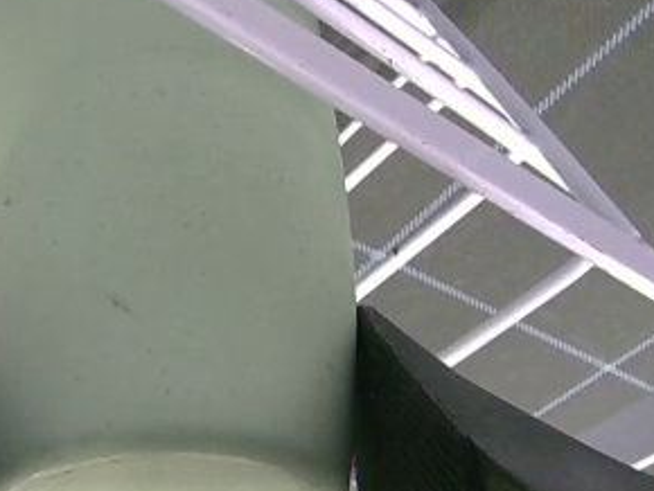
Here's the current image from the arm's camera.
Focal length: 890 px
In this image, the depth of the surface at (222, 93) is roughly 124 millimeters.
The Euclidean distance from the surface at (222, 93) to the surface at (197, 57) measures 6 millimeters.
The surface at (438, 224) and the surface at (470, 233) differ in depth, and the closer of them is the surface at (438, 224).
Relative to the camera, the surface at (625, 296) sits at a depth of 308 millimeters.
The z-distance from the camera to the surface at (197, 57) is 124 millimeters.
In this photo, of the surface at (630, 50) and the surface at (614, 305), the one closer to the camera is the surface at (630, 50).
The distance separating the surface at (470, 233) and the surface at (625, 296) is roughly 63 millimeters.
